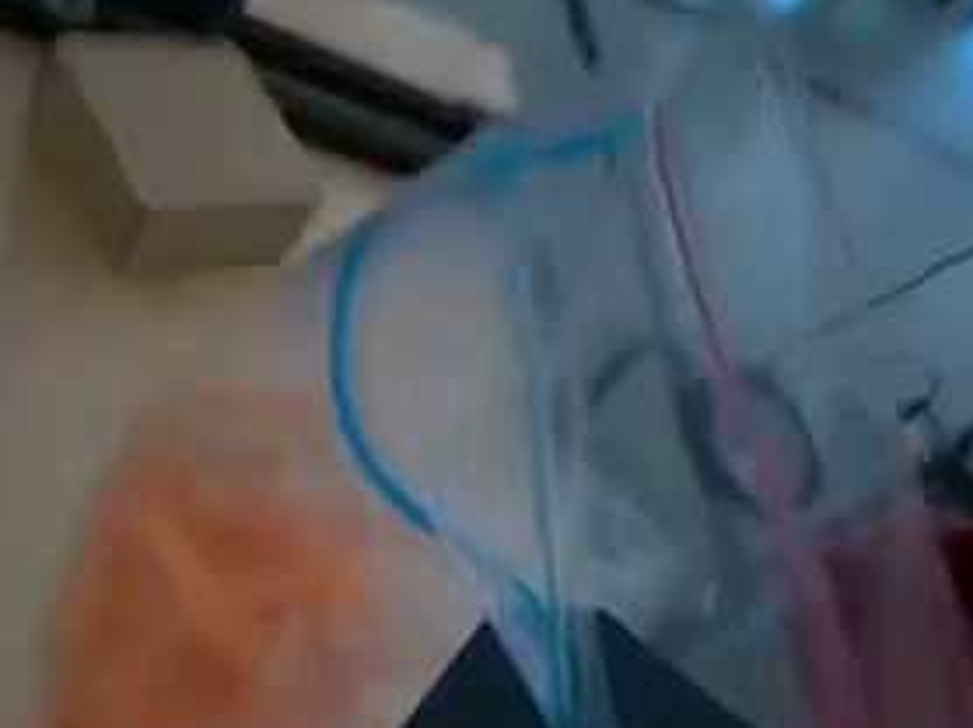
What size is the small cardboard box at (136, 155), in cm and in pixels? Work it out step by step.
Physical size ≈ 13.0 cm
Opposite edges: (40, 155), (306, 155)
Apparent size = 306 - 40 = 266 px
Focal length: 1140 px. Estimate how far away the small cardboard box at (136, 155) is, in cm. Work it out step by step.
Distance = focal length * physical size / apparent size = 1140 * 13.0 / 266 = 55.7 cm
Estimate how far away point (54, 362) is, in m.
0.50
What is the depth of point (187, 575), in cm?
47.4
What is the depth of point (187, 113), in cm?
55.2
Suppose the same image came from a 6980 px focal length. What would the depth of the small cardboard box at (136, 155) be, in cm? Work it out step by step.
Distance = focal length * physical size / apparent size = 6980 * 13.0 / 266 = 341.1 cm
